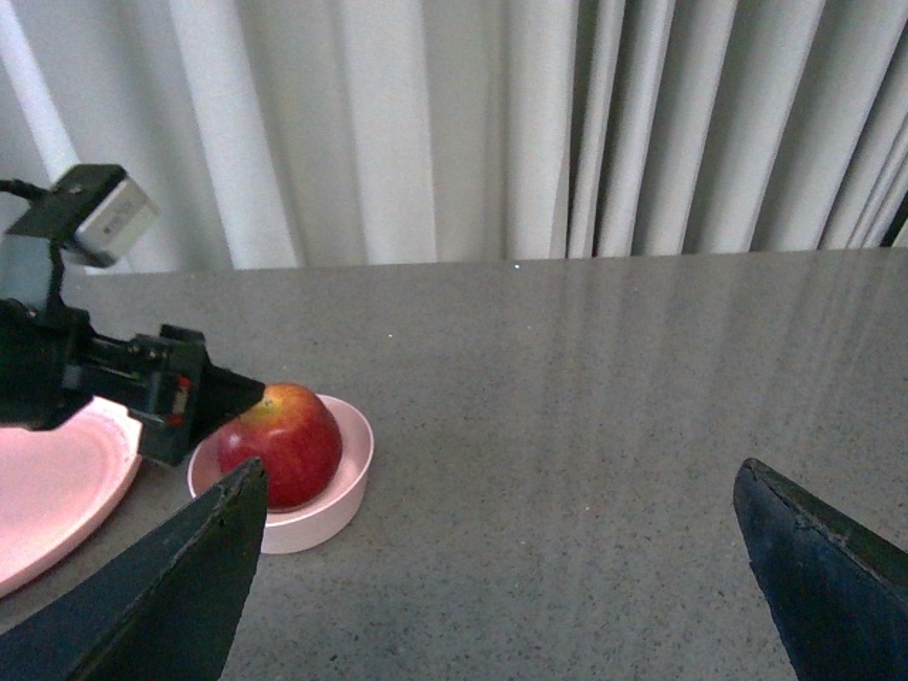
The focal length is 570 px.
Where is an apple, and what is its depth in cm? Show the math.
Pixel: (291, 432)
Endpoints: (247, 412), (324, 489)
Size in the image = √((324 - 247)² + (489 - 412)²) = 109 px
Actual size ≈ 7.1 cm
Depth = focal length · actual size / size in the image = 570 · 7.1 / 109 = 37.1 cm
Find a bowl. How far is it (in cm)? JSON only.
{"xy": [294, 531], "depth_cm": 35.4}
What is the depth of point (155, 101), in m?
0.64
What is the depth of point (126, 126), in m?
0.64
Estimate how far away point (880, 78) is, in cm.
60.3
